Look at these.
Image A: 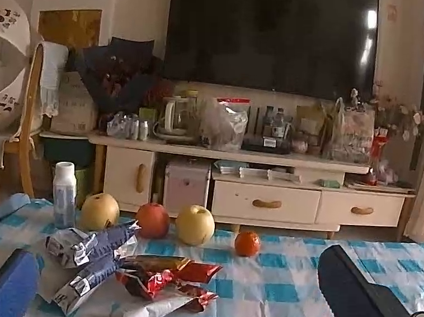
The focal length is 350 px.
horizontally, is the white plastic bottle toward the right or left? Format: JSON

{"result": "left"}

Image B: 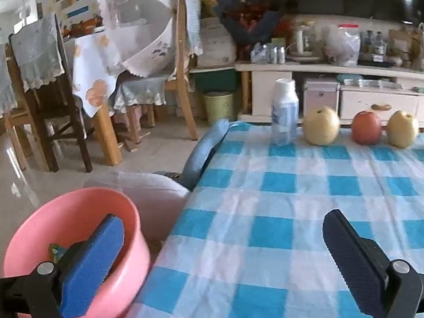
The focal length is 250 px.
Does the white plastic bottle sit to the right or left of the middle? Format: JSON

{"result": "right"}

